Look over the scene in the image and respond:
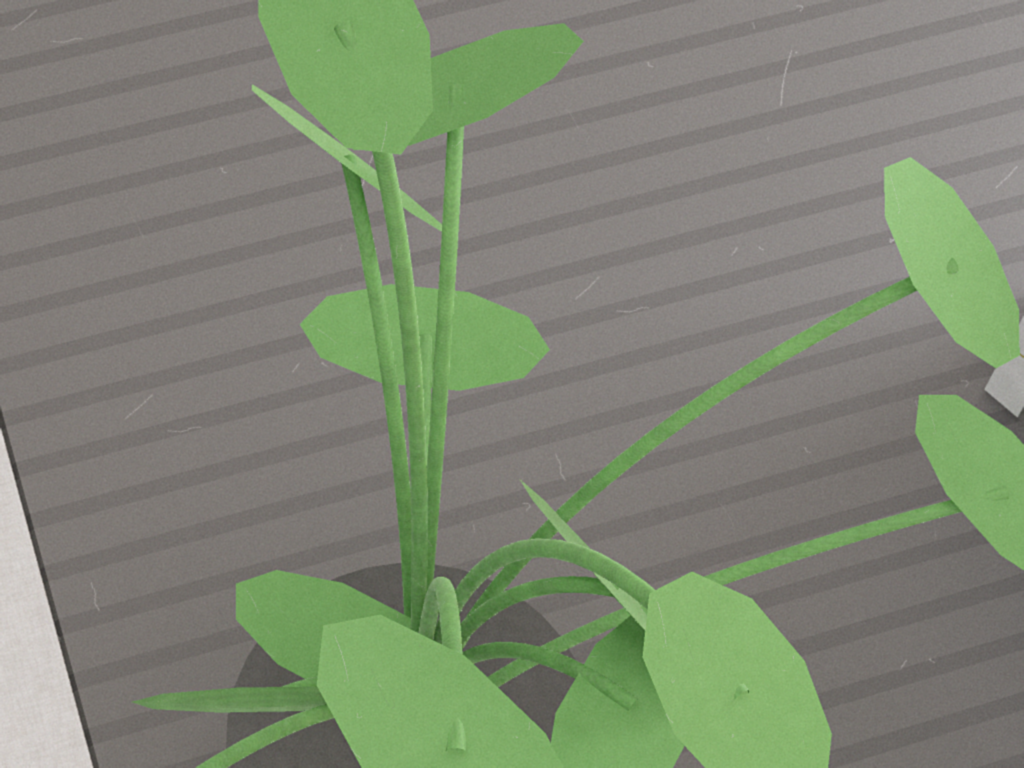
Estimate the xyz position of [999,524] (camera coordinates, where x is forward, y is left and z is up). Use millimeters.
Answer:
(712, -132, -38)

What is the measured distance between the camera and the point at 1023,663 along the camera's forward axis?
0.883 meters

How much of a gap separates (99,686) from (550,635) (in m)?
0.170

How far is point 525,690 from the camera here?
765 mm

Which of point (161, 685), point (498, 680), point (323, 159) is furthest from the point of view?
point (323, 159)

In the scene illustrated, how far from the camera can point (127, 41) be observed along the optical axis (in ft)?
3.163

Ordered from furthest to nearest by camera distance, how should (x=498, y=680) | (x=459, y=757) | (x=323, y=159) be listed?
(x=323, y=159)
(x=498, y=680)
(x=459, y=757)

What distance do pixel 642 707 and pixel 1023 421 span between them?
1.123 ft

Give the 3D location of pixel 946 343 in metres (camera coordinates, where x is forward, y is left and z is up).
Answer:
(0.933, -0.154, 0.014)

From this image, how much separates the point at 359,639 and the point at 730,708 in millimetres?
73

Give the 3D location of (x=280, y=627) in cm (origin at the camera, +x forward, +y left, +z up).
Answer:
(69.7, 6.1, -6.5)

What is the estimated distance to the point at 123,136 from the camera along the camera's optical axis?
947mm

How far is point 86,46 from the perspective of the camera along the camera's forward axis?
37.88 inches

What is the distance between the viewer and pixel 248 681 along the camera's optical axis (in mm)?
761

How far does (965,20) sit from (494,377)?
1.107ft

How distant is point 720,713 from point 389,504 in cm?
41.3

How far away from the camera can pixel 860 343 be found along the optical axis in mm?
931

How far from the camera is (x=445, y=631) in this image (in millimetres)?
526

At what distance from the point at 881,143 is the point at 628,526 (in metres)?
0.183

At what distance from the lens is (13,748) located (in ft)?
5.157

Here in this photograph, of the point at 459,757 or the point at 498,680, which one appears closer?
the point at 459,757

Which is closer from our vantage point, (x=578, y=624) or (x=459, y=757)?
(x=459, y=757)
